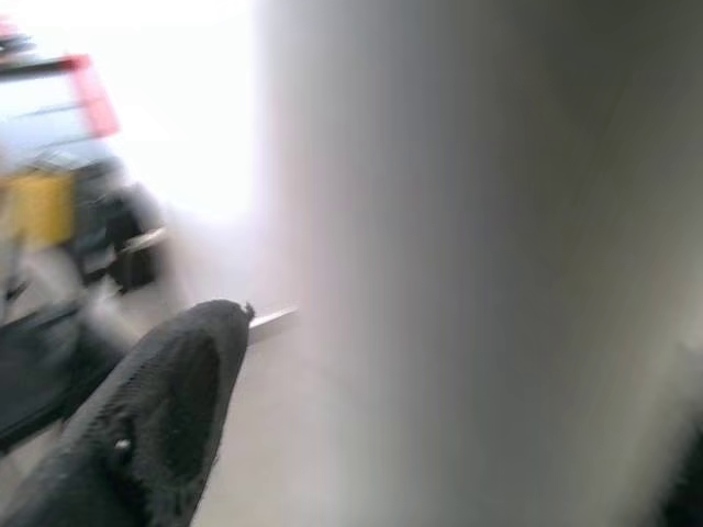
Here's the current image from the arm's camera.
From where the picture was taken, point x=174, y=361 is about 71 mm away.
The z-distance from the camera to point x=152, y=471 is 64 mm.
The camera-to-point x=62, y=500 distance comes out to 65 mm.
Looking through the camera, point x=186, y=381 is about 71 mm away.
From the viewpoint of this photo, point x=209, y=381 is 72 mm away.
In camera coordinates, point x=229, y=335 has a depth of 82 mm.
